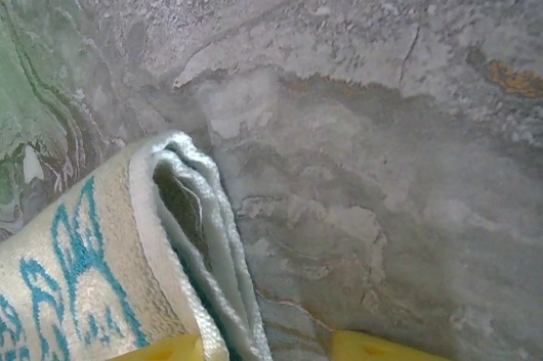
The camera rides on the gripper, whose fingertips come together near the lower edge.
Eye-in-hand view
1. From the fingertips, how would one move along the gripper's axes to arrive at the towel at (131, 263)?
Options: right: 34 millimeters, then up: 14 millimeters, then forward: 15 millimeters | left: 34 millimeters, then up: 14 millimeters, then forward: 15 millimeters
left: 34 millimeters, then up: 14 millimeters, then forward: 15 millimeters
